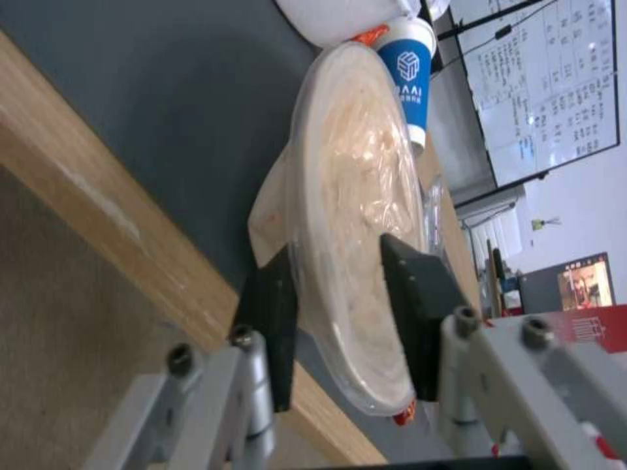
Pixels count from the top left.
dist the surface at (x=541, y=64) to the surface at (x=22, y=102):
292.0 cm
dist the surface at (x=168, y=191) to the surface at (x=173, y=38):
6.3 cm
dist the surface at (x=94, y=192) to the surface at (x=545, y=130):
316.2 cm
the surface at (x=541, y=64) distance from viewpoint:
226.1 cm
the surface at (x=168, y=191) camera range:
14.4 cm
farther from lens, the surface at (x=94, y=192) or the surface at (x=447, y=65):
the surface at (x=447, y=65)
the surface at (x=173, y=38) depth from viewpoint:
16.1 cm
